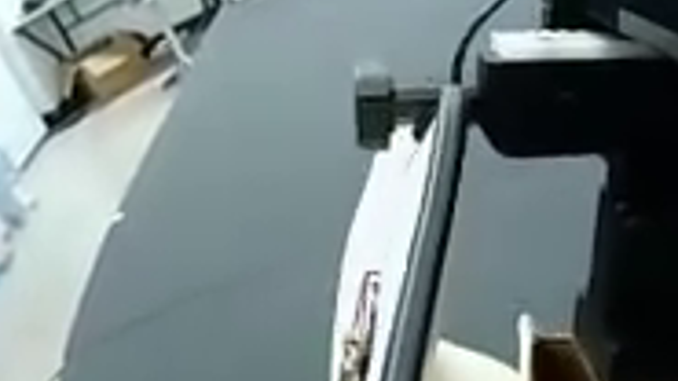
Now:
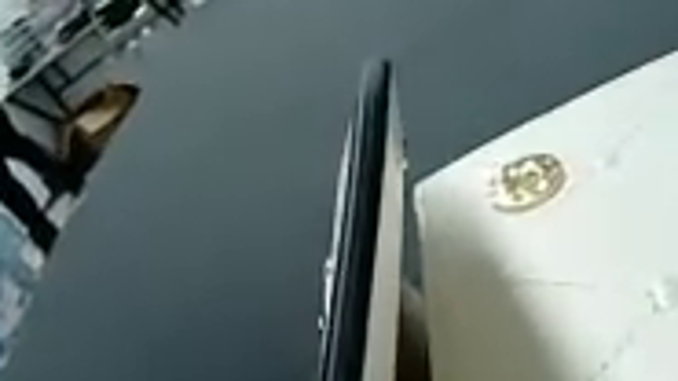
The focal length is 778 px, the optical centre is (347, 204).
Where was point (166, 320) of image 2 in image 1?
out of view
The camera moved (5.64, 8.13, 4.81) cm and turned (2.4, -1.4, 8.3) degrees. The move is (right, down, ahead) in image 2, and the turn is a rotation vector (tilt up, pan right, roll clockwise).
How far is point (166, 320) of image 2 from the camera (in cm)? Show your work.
Match in image 1: out of view, so can't triangulate
Estimated depth: about 41.3 cm
